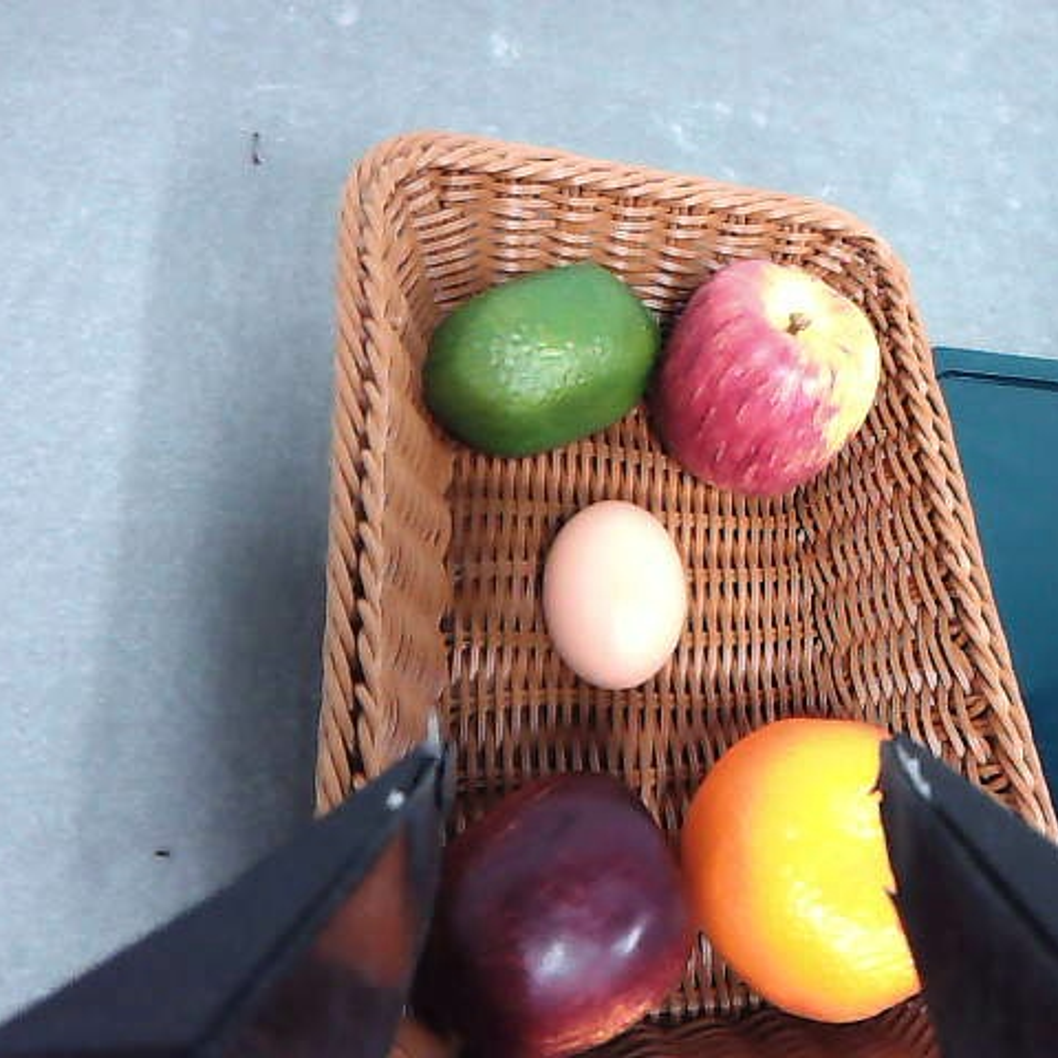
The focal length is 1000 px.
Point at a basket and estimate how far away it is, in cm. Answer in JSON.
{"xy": [838, 594], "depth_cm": 34.9}
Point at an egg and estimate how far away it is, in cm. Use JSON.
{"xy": [613, 574], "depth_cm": 29.4}
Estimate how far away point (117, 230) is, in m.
0.344
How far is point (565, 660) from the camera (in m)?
0.298
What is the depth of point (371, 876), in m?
0.097
